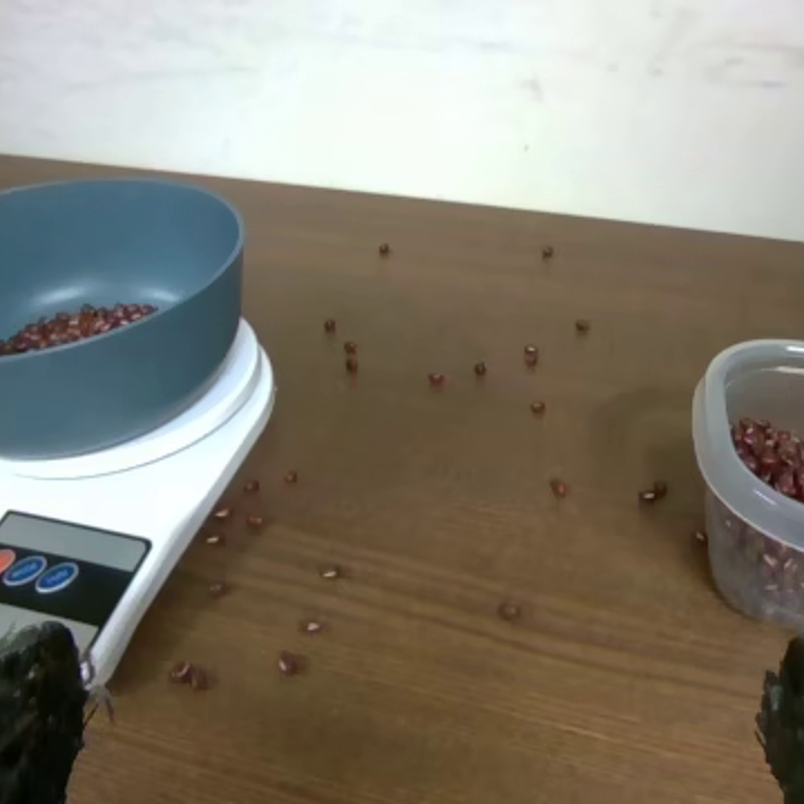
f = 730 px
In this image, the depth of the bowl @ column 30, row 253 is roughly 37.4cm.
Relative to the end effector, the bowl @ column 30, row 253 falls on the left.
